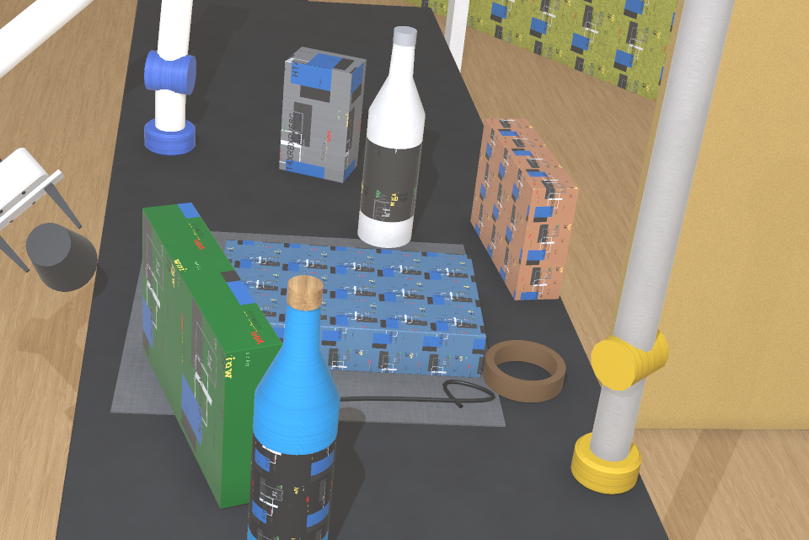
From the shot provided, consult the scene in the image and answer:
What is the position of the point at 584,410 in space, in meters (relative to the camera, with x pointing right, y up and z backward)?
(0.208, -0.162, -1.486)

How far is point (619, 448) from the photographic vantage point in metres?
1.341

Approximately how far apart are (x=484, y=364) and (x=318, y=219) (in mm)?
424

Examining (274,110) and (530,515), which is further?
(274,110)

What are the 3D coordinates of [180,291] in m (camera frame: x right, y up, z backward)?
(-0.227, -0.022, -1.303)

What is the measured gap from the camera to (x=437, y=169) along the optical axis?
201.8cm

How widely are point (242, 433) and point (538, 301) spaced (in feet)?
1.890

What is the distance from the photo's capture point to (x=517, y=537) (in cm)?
128.3

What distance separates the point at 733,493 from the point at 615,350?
5.265 ft

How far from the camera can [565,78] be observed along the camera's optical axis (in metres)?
4.840

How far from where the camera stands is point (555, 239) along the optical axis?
1.652 m

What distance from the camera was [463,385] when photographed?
1.501 m

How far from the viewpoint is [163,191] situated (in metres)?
1.860

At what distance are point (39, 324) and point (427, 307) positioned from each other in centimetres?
176.6

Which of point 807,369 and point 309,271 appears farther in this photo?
point 807,369

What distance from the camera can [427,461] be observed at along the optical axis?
137.4 cm

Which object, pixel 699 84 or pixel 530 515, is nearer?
pixel 699 84

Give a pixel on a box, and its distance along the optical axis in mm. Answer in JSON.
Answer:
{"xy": [375, 305], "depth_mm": 1524}
